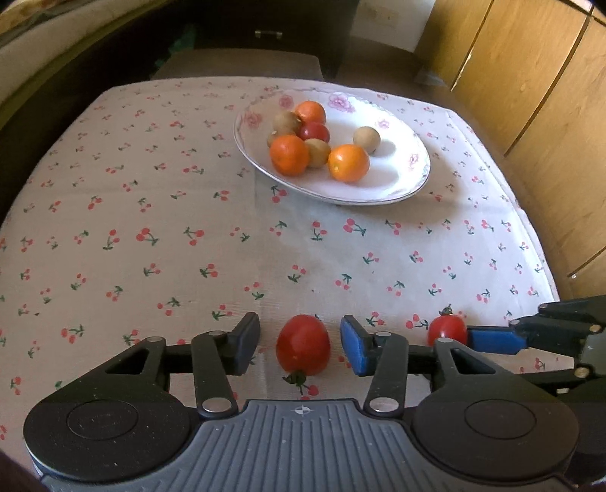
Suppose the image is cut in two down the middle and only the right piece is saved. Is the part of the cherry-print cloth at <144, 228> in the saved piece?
no
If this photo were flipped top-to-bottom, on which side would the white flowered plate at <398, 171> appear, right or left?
right
